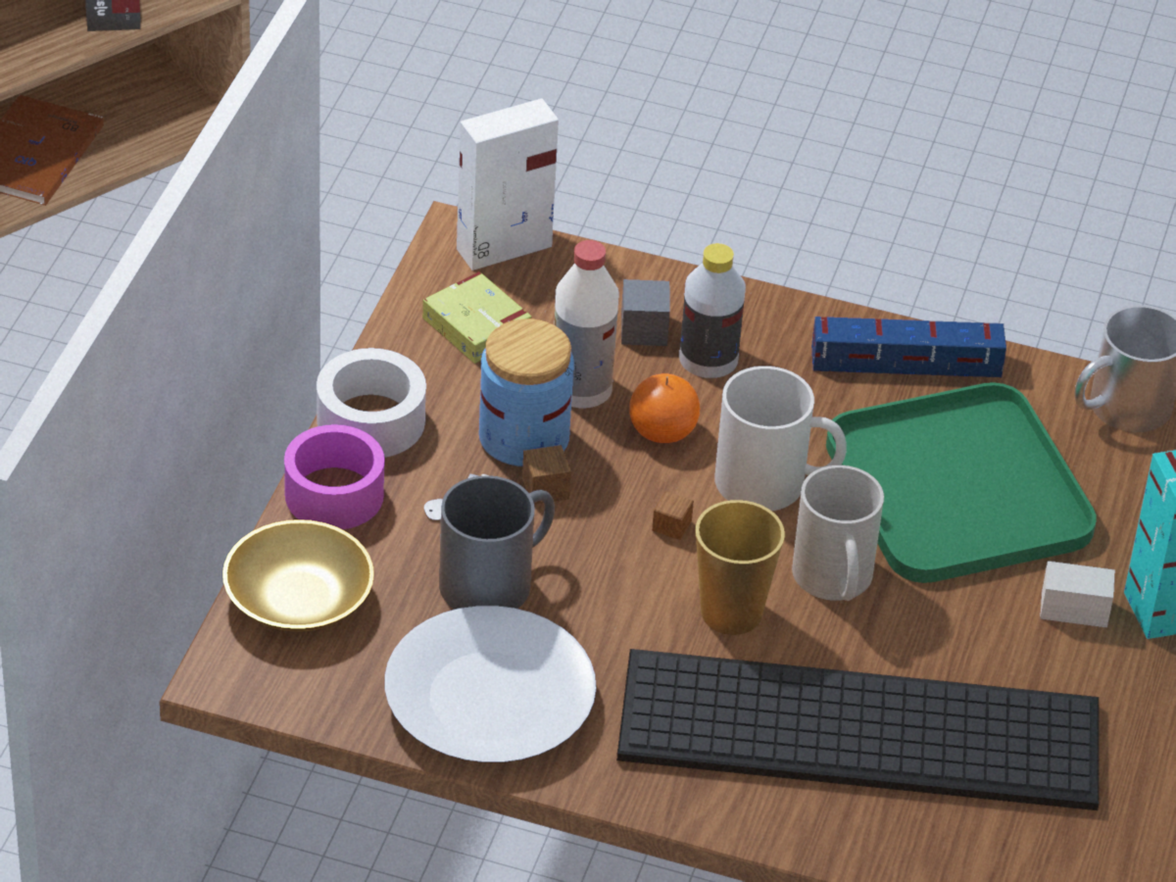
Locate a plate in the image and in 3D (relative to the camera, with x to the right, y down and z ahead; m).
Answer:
(490, 683), at (-0.089, 0.222, 3.478)

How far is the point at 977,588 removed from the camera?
3.60 meters

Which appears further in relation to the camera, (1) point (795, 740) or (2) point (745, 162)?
(2) point (745, 162)

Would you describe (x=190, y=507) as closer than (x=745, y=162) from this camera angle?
Yes

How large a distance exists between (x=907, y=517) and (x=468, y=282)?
52.2 centimetres

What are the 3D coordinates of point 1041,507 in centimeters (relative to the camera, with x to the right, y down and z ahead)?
(44.0, 6.4, 368.0)

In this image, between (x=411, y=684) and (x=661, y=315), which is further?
(x=661, y=315)

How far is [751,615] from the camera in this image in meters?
3.53

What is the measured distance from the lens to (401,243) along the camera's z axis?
16.509 ft

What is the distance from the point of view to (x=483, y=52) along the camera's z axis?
17.504 ft

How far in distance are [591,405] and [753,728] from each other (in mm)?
459

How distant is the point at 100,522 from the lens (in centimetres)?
358.2

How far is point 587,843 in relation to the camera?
4301mm

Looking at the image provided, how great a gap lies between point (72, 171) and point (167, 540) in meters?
1.39

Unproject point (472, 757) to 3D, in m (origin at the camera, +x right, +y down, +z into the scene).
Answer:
(-0.103, 0.282, 3.389)

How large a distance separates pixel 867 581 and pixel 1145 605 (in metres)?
0.26

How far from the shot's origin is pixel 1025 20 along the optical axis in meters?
5.45

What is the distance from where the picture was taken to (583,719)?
11.241 feet
